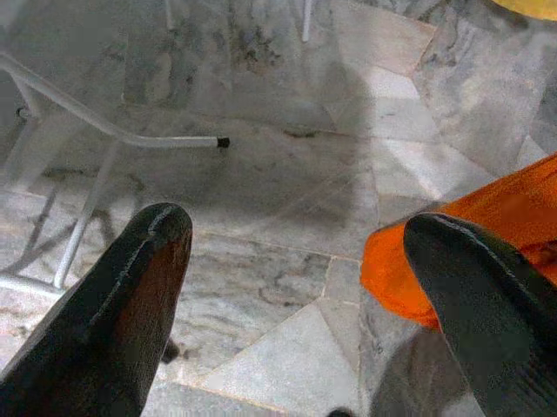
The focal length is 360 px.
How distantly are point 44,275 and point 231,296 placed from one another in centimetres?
41.2

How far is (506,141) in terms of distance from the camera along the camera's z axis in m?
0.823

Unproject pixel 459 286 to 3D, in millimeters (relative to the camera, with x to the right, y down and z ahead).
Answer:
(40, 17, 78)

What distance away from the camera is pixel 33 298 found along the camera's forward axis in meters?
0.743

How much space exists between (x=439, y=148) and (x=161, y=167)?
2.170 ft

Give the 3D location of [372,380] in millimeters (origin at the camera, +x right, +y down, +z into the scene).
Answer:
(170, 318, 650)

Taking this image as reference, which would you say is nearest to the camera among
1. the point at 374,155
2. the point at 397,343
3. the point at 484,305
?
the point at 484,305

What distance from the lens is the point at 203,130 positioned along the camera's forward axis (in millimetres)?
867

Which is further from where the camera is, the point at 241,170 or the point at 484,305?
the point at 241,170

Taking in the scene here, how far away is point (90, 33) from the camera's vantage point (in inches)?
39.71

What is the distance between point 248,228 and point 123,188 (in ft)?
1.038

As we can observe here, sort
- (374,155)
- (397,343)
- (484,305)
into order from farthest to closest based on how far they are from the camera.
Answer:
(374,155) > (397,343) > (484,305)

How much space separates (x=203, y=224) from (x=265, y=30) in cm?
58.6

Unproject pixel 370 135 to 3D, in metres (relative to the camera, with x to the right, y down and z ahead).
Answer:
(0.214, -0.178, 0.843)

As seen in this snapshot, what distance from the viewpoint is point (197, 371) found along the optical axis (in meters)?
0.672

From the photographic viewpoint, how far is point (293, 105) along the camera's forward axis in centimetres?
88.1

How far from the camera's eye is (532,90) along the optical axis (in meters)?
0.861

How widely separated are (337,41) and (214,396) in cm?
90.4

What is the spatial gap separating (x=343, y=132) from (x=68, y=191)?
0.669 m

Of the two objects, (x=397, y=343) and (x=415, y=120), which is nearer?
(x=397, y=343)

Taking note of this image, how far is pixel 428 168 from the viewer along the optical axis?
2.651ft

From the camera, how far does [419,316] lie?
660 mm

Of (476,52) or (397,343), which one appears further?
(476,52)
